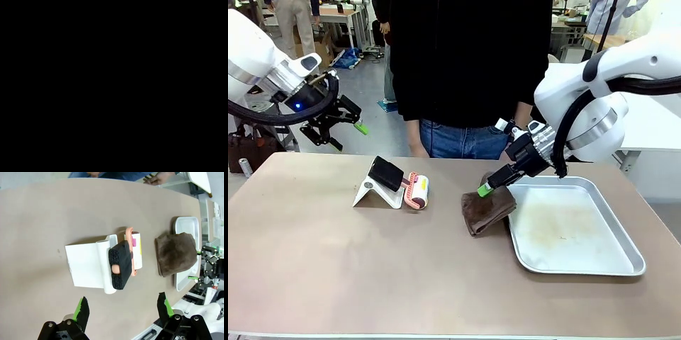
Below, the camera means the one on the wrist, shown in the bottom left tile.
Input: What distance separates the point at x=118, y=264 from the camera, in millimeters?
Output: 219
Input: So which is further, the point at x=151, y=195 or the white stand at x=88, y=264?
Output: point at x=151, y=195
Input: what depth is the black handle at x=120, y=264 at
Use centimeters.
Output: 22.3
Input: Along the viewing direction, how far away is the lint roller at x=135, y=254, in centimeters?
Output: 33.1
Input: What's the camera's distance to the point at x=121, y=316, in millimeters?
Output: 418
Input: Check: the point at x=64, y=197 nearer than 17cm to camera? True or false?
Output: false
